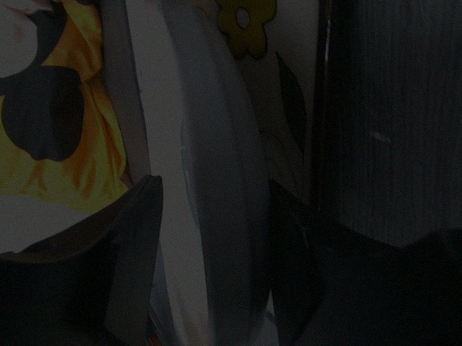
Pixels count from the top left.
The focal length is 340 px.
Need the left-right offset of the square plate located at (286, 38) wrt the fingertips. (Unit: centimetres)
right 3.2 centimeters
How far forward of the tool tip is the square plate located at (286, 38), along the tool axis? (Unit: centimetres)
around 4.1 centimeters
